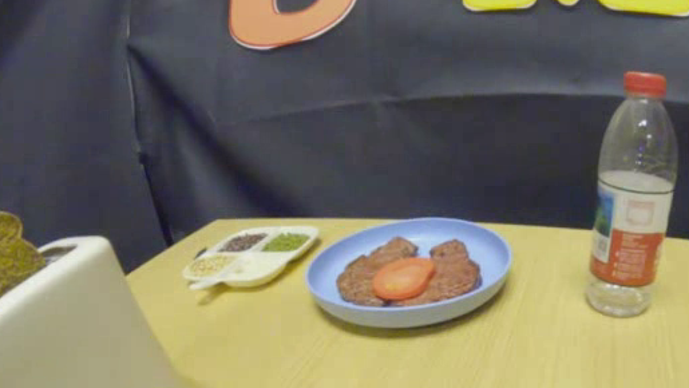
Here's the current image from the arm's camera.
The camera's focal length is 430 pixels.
Q: The surface at (x=609, y=241) is how far from the surface at (x=372, y=308)? (in centimeters)
A: 21.3
Q: The surface at (x=332, y=169) or the surface at (x=609, y=241): which one is farther away from the camera?
A: surface at (x=332, y=169)
Q: What's the range from the camera to the surface at (x=380, y=159)? (in centimeters)
A: 76.5
Q: If you measured from the camera, would the surface at (x=680, y=324) or the surface at (x=578, y=58) be closer?
A: surface at (x=680, y=324)
Q: Looking at this photo, is the surface at (x=372, y=308) farther from the camera than the surface at (x=395, y=253)?
A: no
Q: Determine the distance from the surface at (x=380, y=159) to the surface at (x=578, y=58). (in centimeters)
A: 38.6
